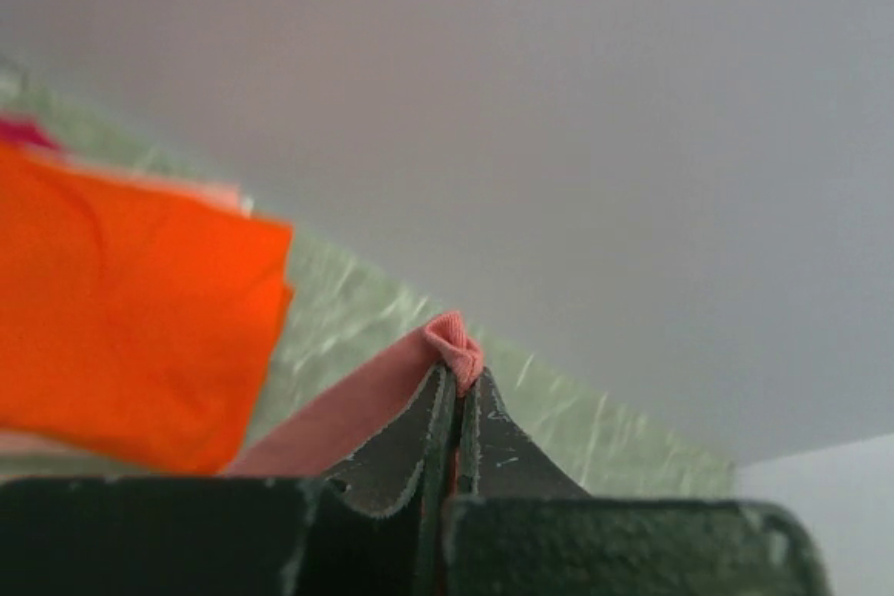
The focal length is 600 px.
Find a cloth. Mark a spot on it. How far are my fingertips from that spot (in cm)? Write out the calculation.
Where the fingertips would meet: pixel (466, 377), depth ≈ 14.9 cm
Cloth: pixel (145, 298), depth ≈ 44.4 cm
Forward = object depth - fingertip depth = 44.4 - 14.9 = 29.5 cm
Right of the fingertips ≈ -25.0 cm
Down from the fingertips ≈ -2.3 cm
Distance = √(forward² + right² + down²) = √(29.5² + (-25.0)² + (-2.3)²) = 38.7 cm
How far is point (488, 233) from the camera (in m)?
0.654
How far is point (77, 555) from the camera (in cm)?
3.1
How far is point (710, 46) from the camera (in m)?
0.450
